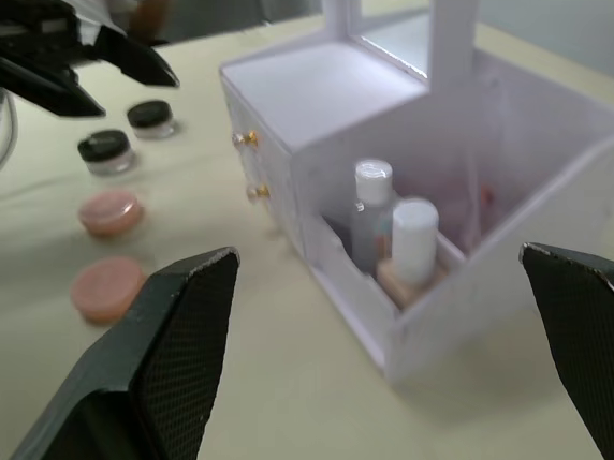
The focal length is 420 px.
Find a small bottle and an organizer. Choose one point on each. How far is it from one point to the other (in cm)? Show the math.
Small bottle: pixel (411, 272), depth ≈ 23.0 cm
Organizer: pixel (318, 108), depth ≈ 29.7 cm
Offset across the image ≈ 12.1 cm
Depth offset = 29.7 - 23.0 = 6.7 cm
Total distance = √(offset across the image² + depth offset²) = √(12.1² + 6.7²) = 13.8 cm
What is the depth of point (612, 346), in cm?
7.0
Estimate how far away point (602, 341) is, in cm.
7.2
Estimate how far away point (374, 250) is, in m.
0.275
